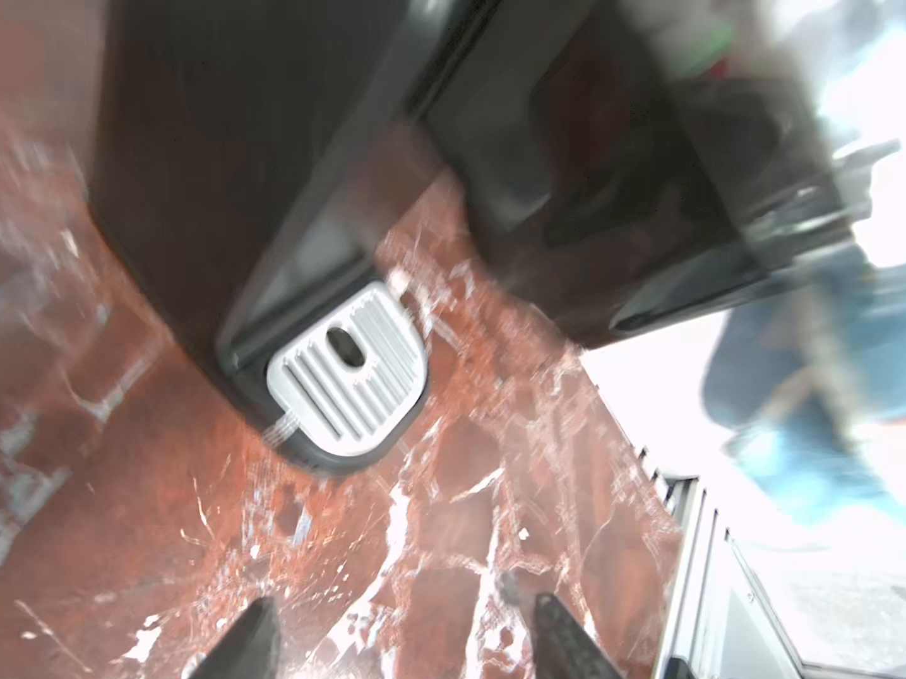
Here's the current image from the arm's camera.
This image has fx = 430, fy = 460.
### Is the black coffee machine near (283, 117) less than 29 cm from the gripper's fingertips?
yes

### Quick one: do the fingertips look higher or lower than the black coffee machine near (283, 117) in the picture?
lower

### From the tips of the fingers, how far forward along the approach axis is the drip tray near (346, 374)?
14.9 cm

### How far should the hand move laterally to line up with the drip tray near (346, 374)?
left 3.2 cm

